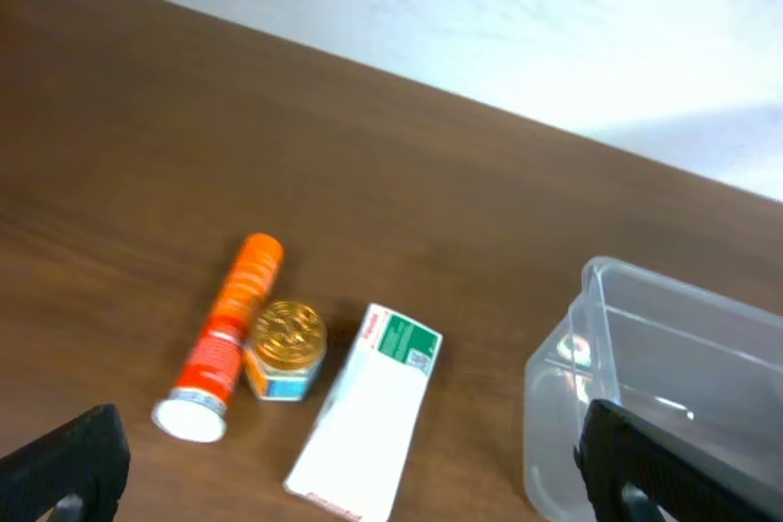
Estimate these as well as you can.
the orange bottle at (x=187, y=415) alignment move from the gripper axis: Left 8.6 cm and down 10.2 cm
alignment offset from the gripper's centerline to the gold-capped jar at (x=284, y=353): Left 3.8 cm and down 7.7 cm
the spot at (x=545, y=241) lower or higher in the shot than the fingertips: Higher
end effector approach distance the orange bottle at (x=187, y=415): 10.8 cm
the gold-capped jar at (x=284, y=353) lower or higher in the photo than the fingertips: Higher
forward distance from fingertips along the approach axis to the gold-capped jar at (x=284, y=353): 12.7 cm
